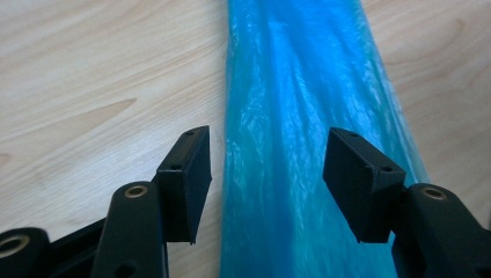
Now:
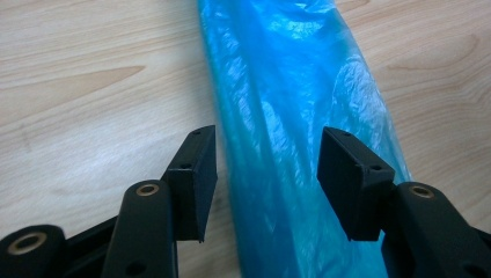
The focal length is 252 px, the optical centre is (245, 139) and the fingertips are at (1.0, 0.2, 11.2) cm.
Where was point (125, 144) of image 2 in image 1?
[125, 172]
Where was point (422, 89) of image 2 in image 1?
[407, 82]
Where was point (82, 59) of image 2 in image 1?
[81, 100]
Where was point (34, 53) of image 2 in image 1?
[40, 101]
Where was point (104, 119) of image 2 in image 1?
[105, 152]
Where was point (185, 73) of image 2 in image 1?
[174, 99]
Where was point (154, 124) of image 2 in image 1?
[149, 151]
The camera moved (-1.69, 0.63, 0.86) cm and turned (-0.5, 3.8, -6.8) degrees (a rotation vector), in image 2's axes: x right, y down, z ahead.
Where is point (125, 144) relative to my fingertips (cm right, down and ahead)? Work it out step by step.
Match in image 1: (125, 172)
Lens distortion: small
Corrected for the turn = (125, 172) rotated by (0.5, -3.8, 6.8) degrees = (101, 155)
Disparity in x = 101 - 125 = -24 px
Pixels from centre = 101 - 245 = -144 px
Depth = (focal length · move right - pixels from centre · move ahead) / disparity = (252 · (-1.69) - (-144) · 0.86) / (-24) = (-425.88 - (-123.84)) / (-24) = -302.04 / (-24) = 12.6 cm
Right of the camera = (x - centre x) · depth / focal length = (125 - 245) · 12.6 / 252 = -6.0 cm
Down from the camera = (y - centre y) · depth / focal length = (144 - 139) · 12.6 / 252 = 0.2 cm
From the fingertips = (right, down, depth) - fingertips = (-6.0, 0.2, 12.6) - (1.0, 0.2, 11.2) = (-7.0, 0.0, 1.4) cm
Between the fingers? no
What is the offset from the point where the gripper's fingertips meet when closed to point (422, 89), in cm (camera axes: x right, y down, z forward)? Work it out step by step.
Match in image 1: (407, 82)
Lens distortion: small
Corrected for the turn = (407, 82) rotated by (0.5, -3.8, 6.8) degrees = (390, 100)
Disparity in x = 390 - 422 = -32 px
Pixels from centre = 390 - 245 = 145 px
Depth = (focal length · move right - pixels from centre · move ahead) / disparity = (252 · (-1.69) - 145 · 0.86) / (-32) = (-425.88 - 124.7) / (-32) = -550.58 / (-32) = 17.2 cm
Right of the camera = (x - centre x) · depth / focal length = (422 - 245) · 17.2 / 252 = 12.1 cm
Down from the camera = (y - centre y) · depth / focal length = (89 - 139) · 17.2 / 252 = -3.4 cm
From the fingertips = (right, down, depth) - fingertips = (12.1, -3.4, 17.2) - (1.0, 0.2, 11.2) = (11.1, -3.6, 6.0) cm
Between the fingers? no
